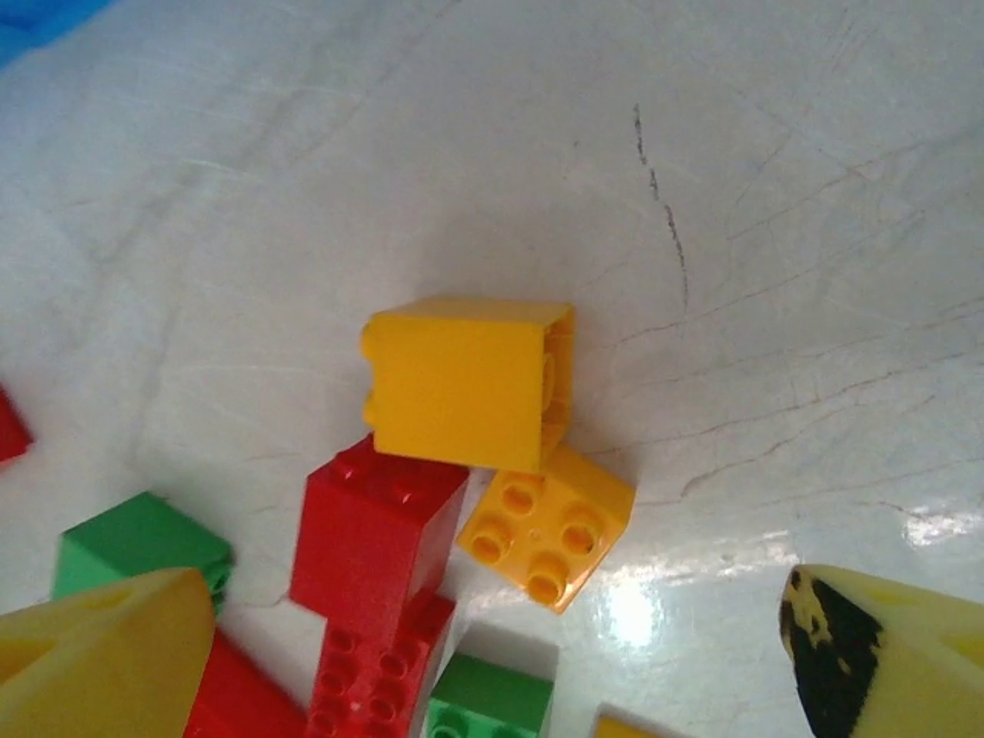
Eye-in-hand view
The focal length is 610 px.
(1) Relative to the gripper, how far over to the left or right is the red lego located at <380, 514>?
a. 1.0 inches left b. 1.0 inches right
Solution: a
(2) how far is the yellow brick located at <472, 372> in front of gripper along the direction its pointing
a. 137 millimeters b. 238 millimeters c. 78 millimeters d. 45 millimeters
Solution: d
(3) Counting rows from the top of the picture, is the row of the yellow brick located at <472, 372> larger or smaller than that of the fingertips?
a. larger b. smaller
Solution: b
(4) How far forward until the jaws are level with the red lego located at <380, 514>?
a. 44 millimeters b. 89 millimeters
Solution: a
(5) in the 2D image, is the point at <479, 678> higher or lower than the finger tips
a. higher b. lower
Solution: b
